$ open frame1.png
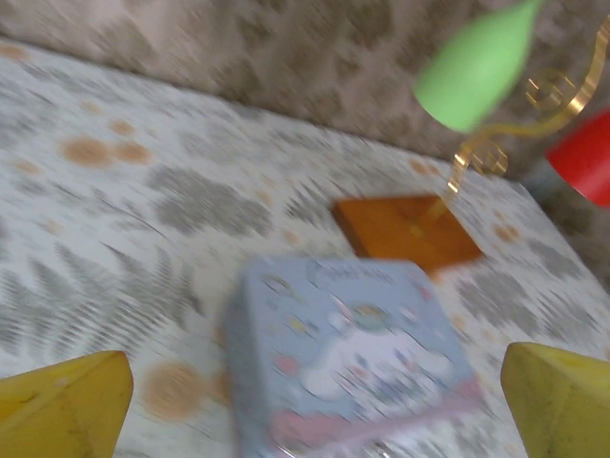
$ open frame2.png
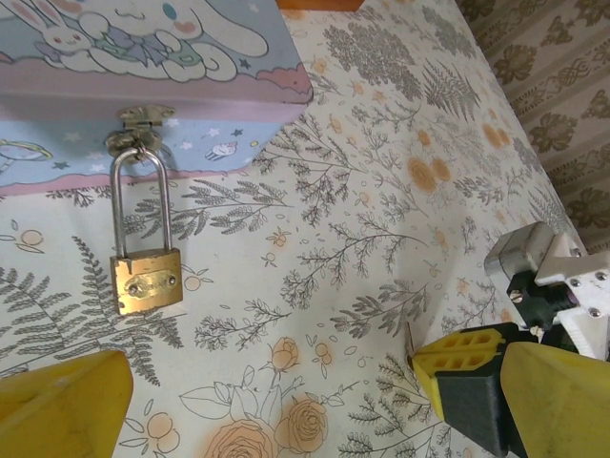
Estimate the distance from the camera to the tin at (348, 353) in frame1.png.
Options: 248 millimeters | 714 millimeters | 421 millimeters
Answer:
248 millimeters
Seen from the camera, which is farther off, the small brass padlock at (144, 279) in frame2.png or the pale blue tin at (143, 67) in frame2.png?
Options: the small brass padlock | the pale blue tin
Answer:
the small brass padlock
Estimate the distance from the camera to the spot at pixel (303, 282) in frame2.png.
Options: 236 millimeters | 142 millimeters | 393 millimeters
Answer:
236 millimeters
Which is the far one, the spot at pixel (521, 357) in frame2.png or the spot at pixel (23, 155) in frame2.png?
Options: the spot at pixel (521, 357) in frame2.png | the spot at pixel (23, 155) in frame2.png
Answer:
the spot at pixel (23, 155) in frame2.png
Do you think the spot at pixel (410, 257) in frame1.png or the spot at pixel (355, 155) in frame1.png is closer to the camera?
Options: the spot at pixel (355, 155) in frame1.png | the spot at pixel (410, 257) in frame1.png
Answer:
the spot at pixel (410, 257) in frame1.png
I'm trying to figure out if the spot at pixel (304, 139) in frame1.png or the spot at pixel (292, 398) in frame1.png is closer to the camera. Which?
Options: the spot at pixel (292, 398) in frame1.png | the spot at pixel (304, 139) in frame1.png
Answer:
the spot at pixel (292, 398) in frame1.png
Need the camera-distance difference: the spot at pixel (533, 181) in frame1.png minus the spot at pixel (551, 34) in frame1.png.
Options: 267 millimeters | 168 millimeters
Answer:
267 millimeters
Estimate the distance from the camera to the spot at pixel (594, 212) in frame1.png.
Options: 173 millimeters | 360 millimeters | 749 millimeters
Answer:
749 millimeters
